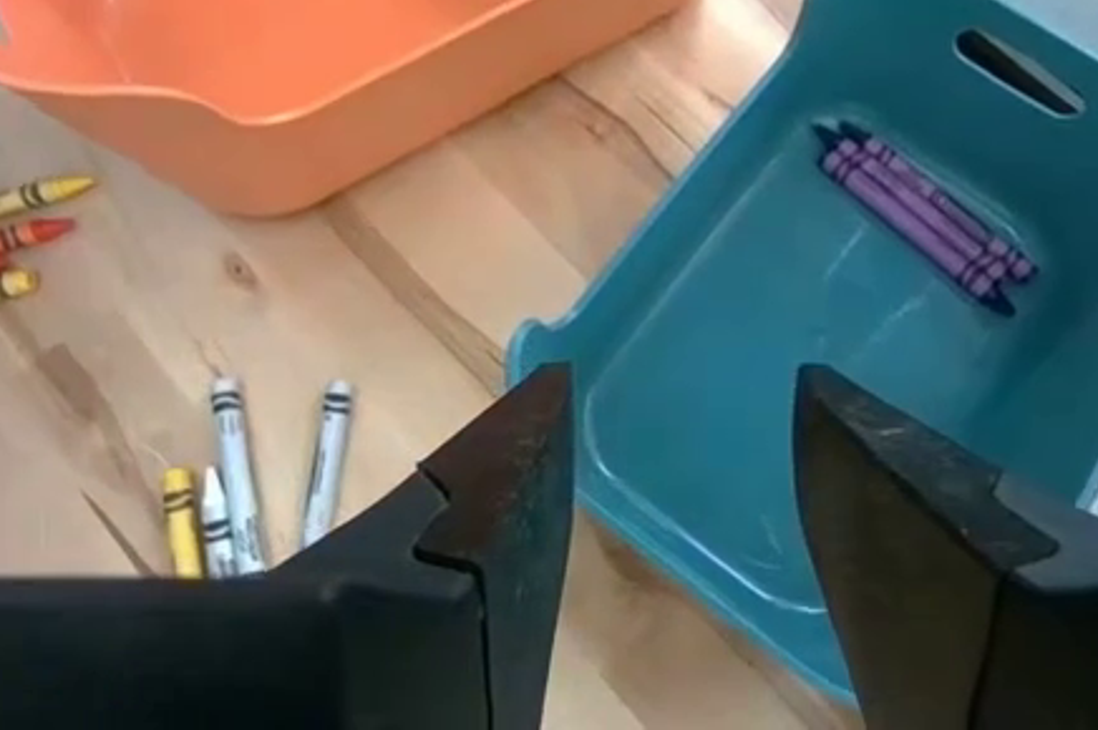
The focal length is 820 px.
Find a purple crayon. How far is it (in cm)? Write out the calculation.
Position in the image: (842, 164)
Edges: (832, 152), (1013, 307)
Span in the image = √((1013 − 832)² + (307 − 152)²) = 238 px
Physical span ≈ 8.8 cm
Distance from the camera = focal length × physical span / span in the image = 820 × 8.8 / 238 = 30.3 cm
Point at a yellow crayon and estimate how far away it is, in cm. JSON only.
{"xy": [41, 192], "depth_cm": 30.2}
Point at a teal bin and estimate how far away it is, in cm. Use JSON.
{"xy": [764, 280], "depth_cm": 30.4}
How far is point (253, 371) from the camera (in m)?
0.288
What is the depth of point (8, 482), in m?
0.271
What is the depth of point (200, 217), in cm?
30.7
